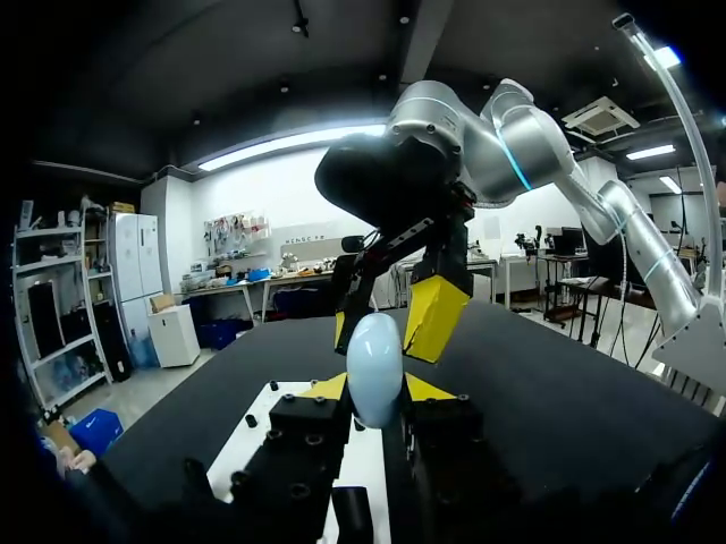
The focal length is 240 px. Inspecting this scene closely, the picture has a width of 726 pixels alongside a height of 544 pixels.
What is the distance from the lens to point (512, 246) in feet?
9.81

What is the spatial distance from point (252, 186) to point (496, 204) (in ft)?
11.47

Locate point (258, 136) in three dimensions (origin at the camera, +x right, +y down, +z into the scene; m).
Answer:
(-1.572, -1.929, 2.365)

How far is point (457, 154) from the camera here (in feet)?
0.68

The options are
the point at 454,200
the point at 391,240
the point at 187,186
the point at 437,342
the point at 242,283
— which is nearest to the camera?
the point at 437,342

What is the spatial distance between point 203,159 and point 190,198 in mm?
826

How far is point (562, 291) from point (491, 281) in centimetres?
147.5

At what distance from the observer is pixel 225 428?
7.75 inches

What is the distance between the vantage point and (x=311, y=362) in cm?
38.4

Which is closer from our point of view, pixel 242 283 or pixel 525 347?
pixel 525 347

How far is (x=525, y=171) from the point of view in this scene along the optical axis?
231mm

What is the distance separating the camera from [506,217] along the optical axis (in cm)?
296.5

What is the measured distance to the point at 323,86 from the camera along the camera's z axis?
7.239 feet

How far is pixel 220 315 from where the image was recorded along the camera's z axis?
2.87 meters

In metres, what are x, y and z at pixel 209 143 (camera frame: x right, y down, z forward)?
(-2.377, -1.986, 2.260)

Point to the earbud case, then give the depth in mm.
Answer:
(374, 363), 96 mm

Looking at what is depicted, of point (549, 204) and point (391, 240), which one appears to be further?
point (549, 204)

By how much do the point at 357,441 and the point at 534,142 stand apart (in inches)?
14.58
